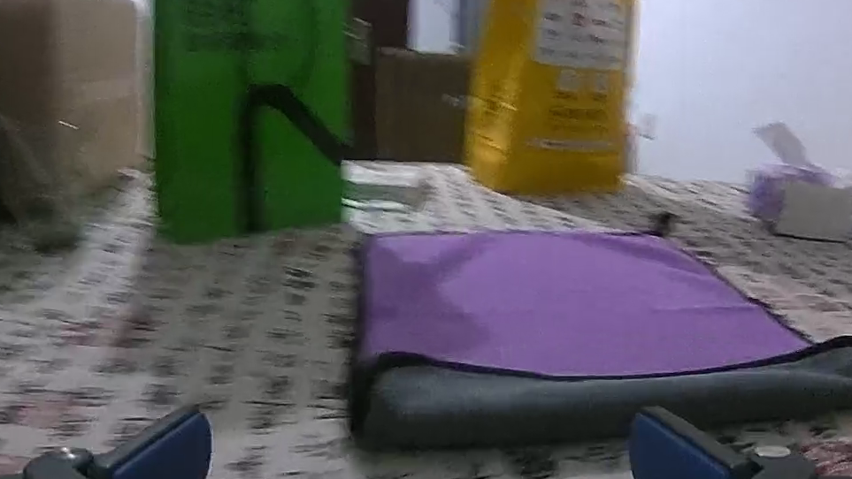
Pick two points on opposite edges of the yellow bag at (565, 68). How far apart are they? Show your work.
Actual size ≈ 19.7 cm
Endpoints: (475, 61), (630, 73)
Size in the image = √((630 - 475)² + (73 - 61)²) = 155 px
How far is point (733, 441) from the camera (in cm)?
27.6
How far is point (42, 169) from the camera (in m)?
0.514
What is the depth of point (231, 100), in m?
0.536
